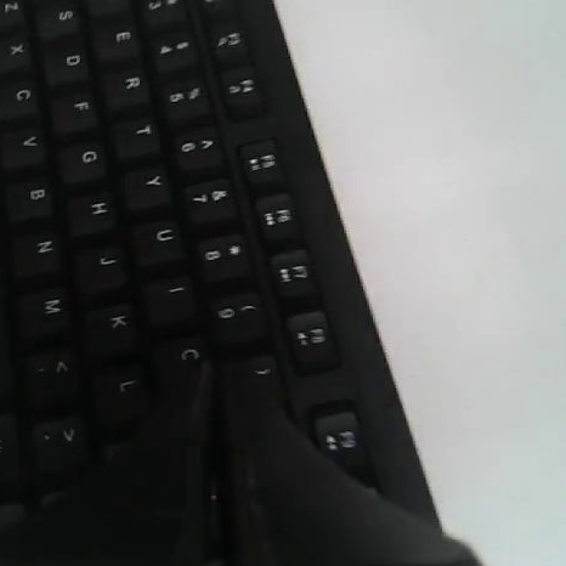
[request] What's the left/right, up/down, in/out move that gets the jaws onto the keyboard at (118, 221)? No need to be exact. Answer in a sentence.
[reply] Move the gripper 3 centimeters left, 2 centimeters up and 8 centimeters forward.
